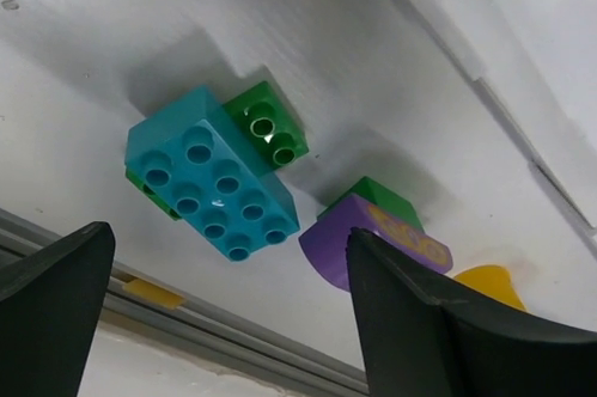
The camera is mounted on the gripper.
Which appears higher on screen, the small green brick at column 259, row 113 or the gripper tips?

the small green brick at column 259, row 113

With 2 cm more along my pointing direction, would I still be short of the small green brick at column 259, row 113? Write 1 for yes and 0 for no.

1

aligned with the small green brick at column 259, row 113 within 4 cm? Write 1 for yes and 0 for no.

1

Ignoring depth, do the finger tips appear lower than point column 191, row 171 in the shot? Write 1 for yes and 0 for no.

1

